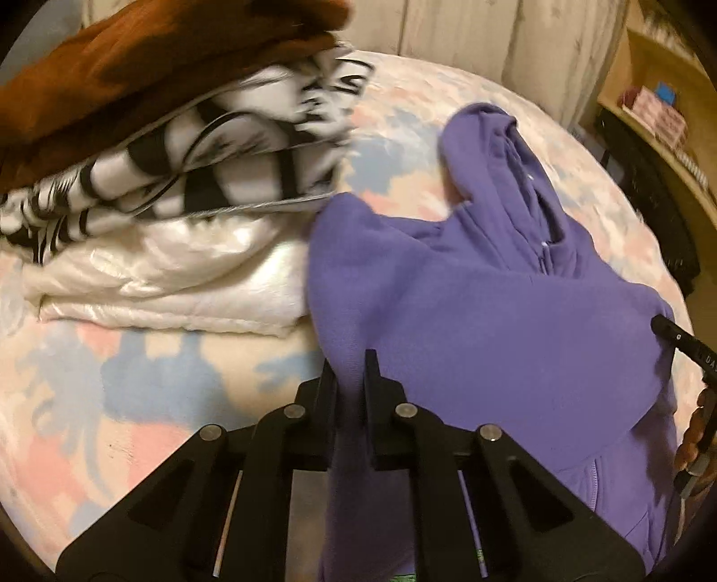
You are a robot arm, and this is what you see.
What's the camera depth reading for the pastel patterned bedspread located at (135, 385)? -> about 13.3 centimetres
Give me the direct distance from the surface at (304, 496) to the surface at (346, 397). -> about 7.6 centimetres
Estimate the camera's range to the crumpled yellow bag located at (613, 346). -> I don't see the crumpled yellow bag anywhere in the frame.
